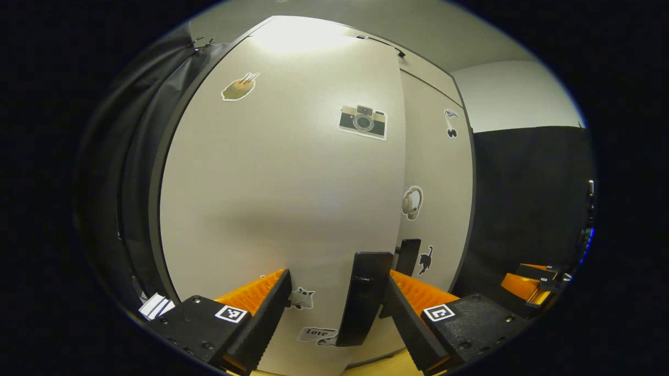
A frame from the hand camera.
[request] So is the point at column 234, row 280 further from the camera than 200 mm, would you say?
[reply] No.
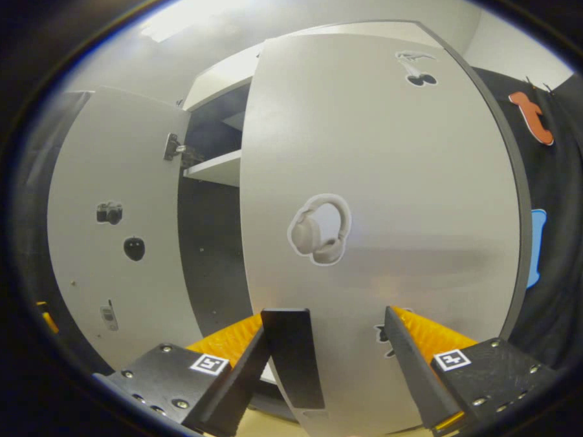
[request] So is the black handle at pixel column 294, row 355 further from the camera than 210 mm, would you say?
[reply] No.
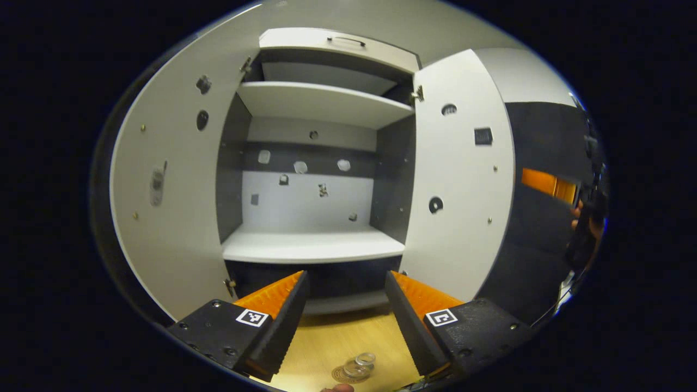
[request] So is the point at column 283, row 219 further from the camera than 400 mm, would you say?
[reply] Yes.
